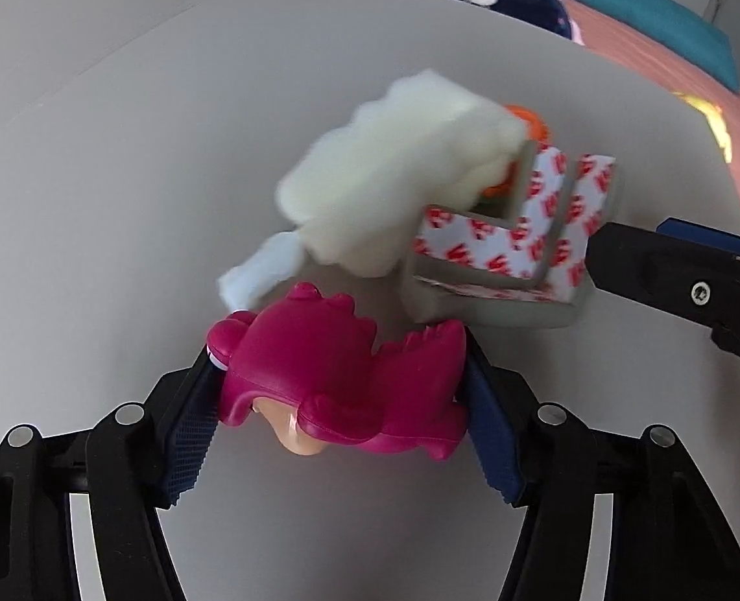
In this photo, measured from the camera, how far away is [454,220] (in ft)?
0.38

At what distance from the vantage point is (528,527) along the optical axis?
55 millimetres

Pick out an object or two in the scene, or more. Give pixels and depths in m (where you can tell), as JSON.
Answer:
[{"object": "orange toy", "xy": [532, 121]}, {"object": "white table", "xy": [18, 234], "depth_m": 0.133}, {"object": "white foam chunk", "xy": [394, 169], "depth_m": 0.110}]

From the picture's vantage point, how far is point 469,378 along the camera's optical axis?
98mm

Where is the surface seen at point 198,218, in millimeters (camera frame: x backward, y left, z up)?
(-149, 70, 32)

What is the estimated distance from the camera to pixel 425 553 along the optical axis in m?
0.10

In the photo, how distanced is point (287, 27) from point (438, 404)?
0.28m

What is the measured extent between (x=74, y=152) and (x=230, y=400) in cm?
17.4

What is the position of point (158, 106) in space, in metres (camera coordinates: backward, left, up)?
(-0.183, 0.119, 0.107)

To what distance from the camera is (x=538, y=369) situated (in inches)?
5.23

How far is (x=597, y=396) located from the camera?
0.13m

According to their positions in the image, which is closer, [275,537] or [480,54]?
[275,537]

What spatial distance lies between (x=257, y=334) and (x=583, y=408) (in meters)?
0.11

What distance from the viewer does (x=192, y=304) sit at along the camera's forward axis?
0.13 metres

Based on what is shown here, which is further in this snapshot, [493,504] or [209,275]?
[209,275]

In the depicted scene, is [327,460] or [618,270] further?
[327,460]

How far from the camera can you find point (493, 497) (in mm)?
111

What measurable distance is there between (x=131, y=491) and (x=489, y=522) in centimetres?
10.0
